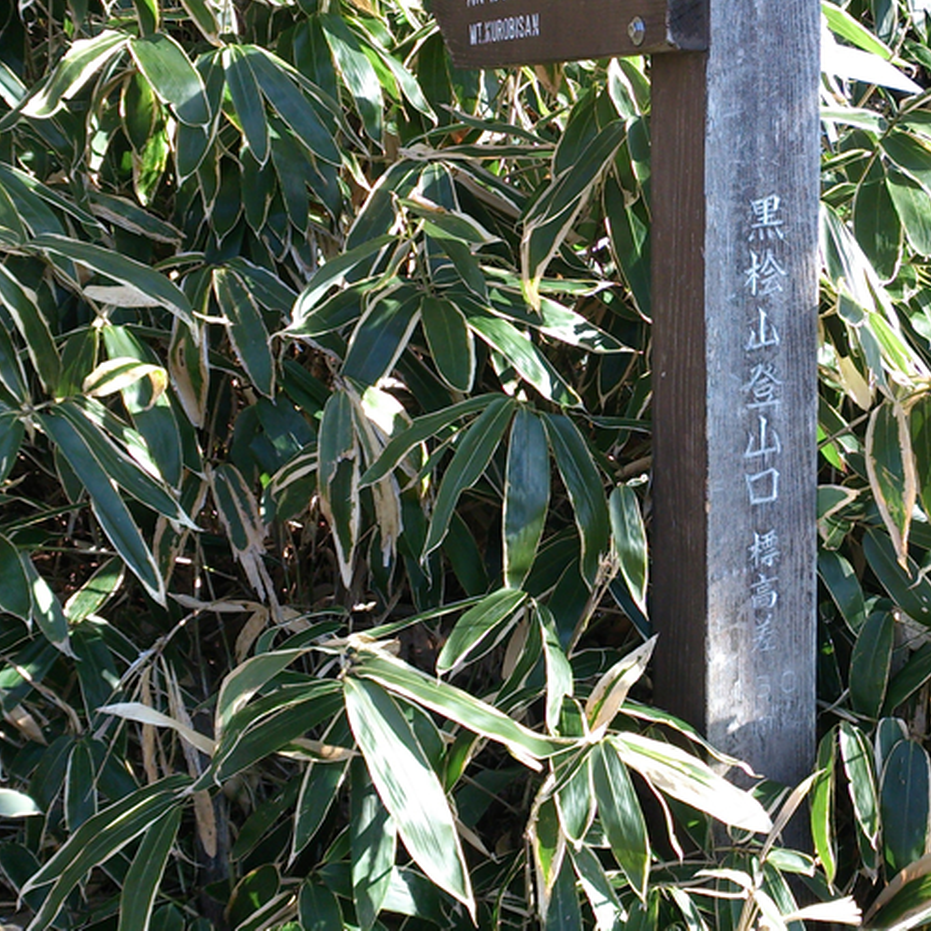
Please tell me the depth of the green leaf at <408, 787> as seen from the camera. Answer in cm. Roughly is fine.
177 cm

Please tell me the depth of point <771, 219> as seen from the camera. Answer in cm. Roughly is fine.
198 cm

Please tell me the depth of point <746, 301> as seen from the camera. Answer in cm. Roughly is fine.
199 cm

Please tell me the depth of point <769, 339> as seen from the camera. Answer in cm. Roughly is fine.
202 cm

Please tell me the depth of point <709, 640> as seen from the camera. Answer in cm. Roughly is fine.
206 cm

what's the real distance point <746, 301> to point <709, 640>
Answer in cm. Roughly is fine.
37 cm

